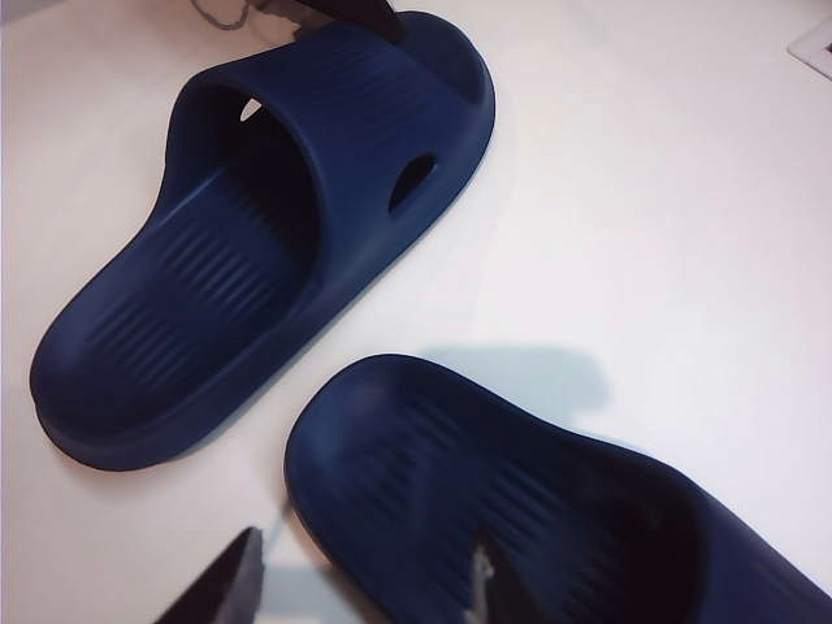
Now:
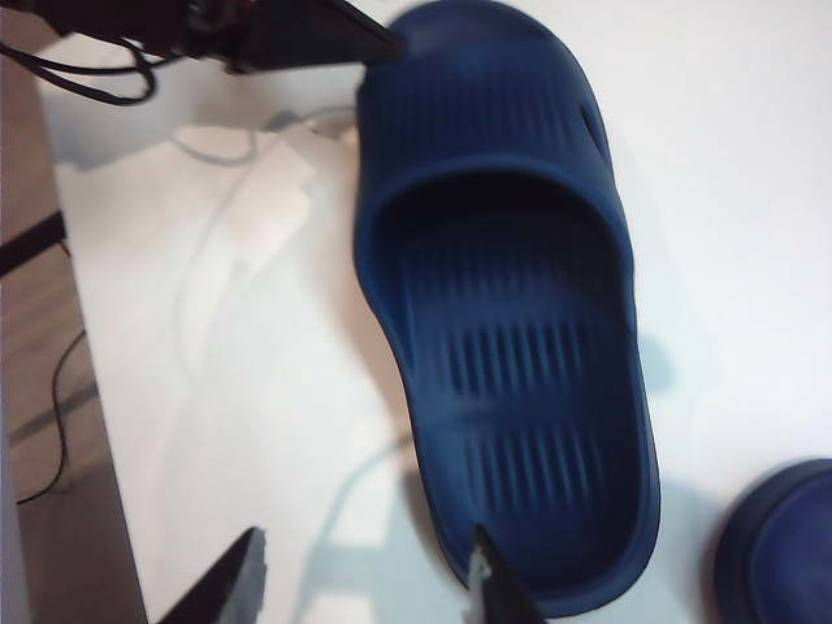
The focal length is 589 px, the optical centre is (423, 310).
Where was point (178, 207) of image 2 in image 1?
out of view
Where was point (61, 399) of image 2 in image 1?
out of view
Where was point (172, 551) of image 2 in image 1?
out of view
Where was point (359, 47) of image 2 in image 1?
moved
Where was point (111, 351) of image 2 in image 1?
out of view
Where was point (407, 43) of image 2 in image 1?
moved
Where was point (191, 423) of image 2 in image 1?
out of view
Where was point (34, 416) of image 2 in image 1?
out of view
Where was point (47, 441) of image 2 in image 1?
out of view
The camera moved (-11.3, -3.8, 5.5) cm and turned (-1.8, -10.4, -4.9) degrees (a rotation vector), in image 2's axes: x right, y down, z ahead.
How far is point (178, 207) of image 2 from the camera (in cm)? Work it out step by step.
Same point in image 1: out of view, so can't triangulate
Estimated depth ≈ 34.6 cm
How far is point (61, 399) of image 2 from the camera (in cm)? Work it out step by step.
Same point in image 1: out of view, so can't triangulate
Estimated depth ≈ 121.7 cm
